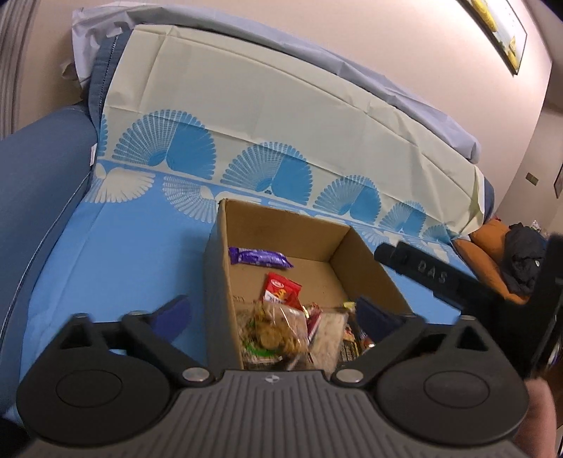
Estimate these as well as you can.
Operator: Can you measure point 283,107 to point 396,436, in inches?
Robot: Straight line: 28.7 inches.
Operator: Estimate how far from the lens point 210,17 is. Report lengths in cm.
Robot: It's 48.9 centimetres away.
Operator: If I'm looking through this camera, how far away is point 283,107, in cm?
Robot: Its depth is about 65.4 centimetres.
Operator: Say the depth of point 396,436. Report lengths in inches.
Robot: I'd say 1.4 inches.
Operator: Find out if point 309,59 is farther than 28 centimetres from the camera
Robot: Yes.
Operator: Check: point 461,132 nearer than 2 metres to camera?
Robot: Yes.
